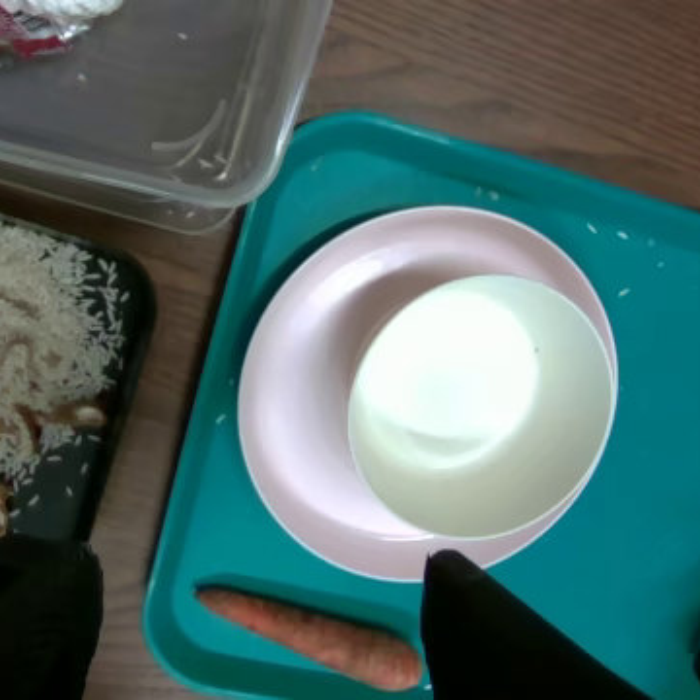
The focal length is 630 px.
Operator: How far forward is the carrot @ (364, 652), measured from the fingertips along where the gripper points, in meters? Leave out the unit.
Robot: 0.154
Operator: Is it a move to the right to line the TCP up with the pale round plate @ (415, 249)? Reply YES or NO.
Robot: YES
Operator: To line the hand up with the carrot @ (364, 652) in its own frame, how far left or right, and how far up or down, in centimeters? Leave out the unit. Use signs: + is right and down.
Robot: [+5.2, +21.1]
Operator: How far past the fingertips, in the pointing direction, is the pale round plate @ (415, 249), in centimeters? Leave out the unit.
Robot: 21.5
